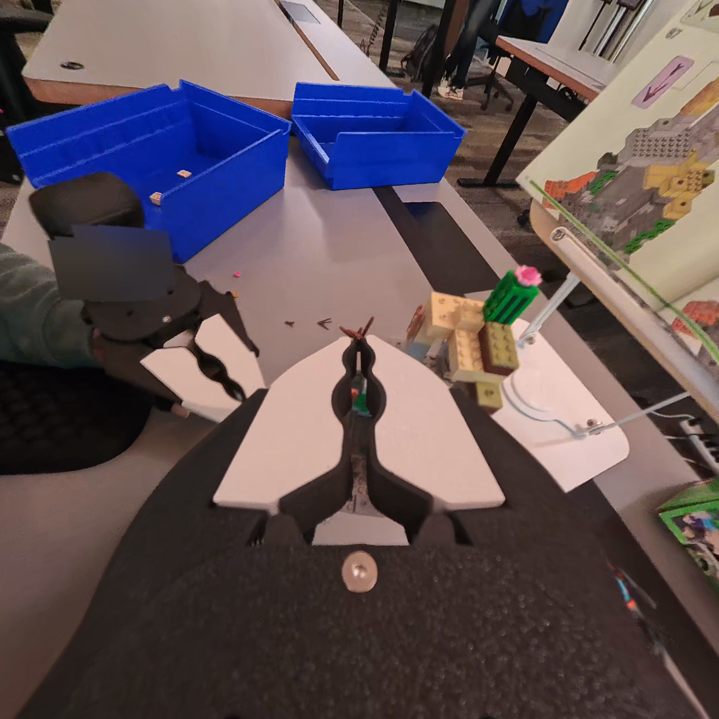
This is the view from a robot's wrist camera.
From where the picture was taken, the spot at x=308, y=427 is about 8.2 cm away.
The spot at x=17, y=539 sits 23.4 cm from the camera.
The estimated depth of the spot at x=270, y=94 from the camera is 63.7 cm.
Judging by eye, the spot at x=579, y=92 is 134.9 cm from the camera.
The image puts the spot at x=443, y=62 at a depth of 303.2 cm.
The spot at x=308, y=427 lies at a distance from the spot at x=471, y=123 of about 391.2 cm.
